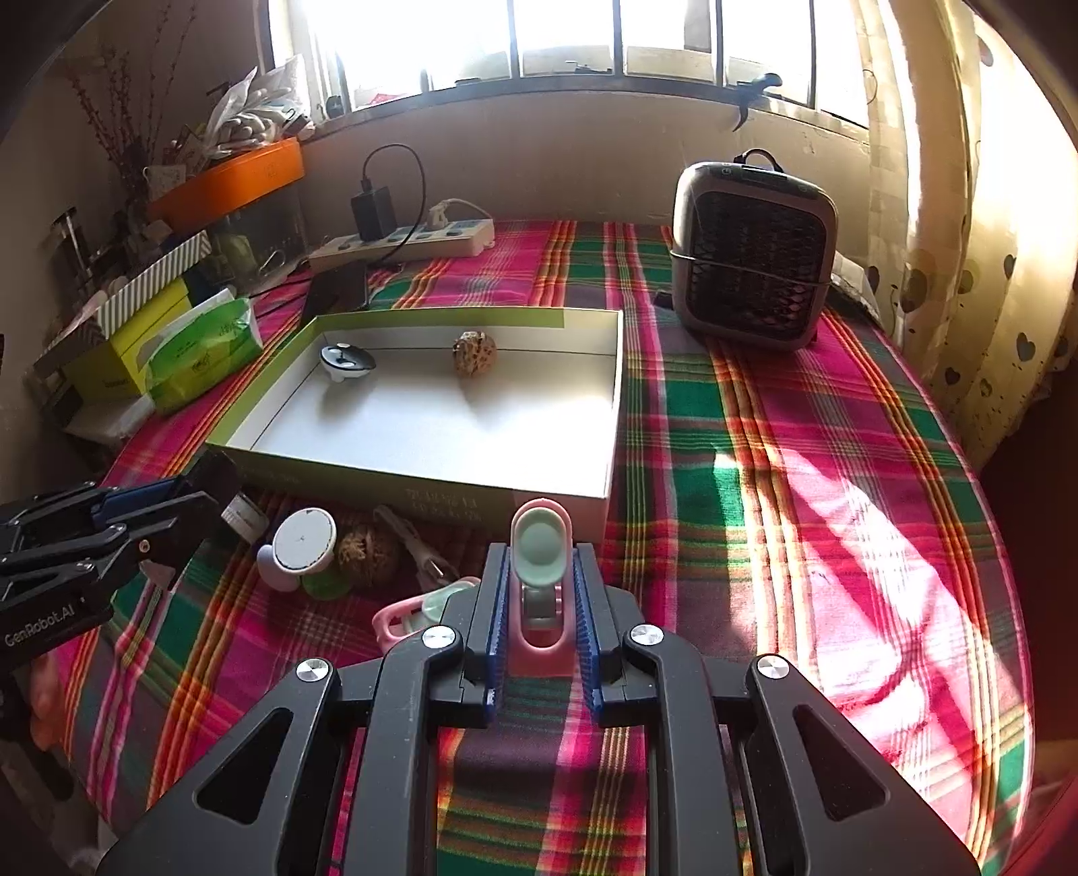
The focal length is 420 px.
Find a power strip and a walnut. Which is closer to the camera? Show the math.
Power strip: at (469, 235), depth ≈ 41.8 cm
Walnut: at (473, 351), depth ≈ 25.1 cm
Compare the depths: 25.1 < 41.8
Closer: walnut
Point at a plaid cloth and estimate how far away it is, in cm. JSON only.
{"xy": [795, 506], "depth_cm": 18.5}
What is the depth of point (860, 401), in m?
0.235
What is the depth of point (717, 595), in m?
0.160
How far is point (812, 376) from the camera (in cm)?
25.5
